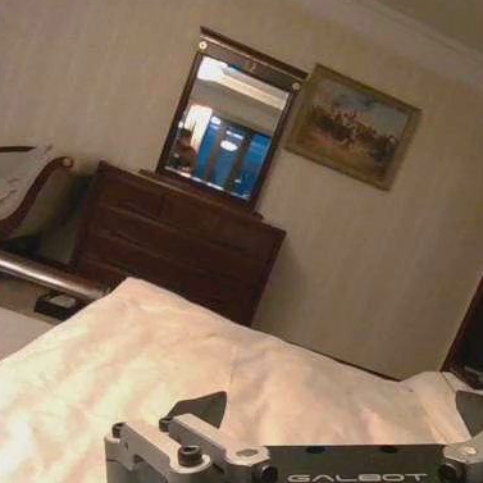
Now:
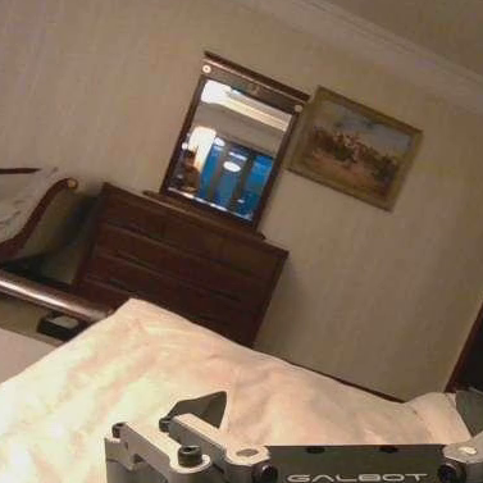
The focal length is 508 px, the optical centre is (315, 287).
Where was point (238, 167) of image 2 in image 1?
[235, 146]
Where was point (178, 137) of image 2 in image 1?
[174, 116]
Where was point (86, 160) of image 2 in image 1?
[81, 139]
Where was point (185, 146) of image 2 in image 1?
[181, 125]
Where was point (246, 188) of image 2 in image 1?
[243, 168]
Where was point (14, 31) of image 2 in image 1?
[6, 5]
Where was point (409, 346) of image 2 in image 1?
[406, 326]
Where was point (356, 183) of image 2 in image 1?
[354, 163]
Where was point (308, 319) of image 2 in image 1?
[305, 299]
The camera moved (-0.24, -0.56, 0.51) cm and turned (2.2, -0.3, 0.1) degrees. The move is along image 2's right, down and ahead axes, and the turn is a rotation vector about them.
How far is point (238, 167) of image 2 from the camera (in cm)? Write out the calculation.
Same point in image 1: (235, 146)
Lens distortion: small
Without the rotation = (235, 146) rotated by (-2.2, 0.3, -0.1) degrees = (238, 167)
Parallax in x = 238 − 238 = 0 px, too small to triangulate
Estimated depth ≈ 336.0 cm
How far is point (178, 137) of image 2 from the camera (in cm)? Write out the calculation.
Same point in image 1: (174, 116)
Lens distortion: small
Without the rotation = (174, 116) rotated by (-2.2, 0.3, -0.1) degrees = (178, 138)
Parallax in y = 138 − 137 = 1 px, too small to triangulate
Estimated depth ≈ 328.6 cm
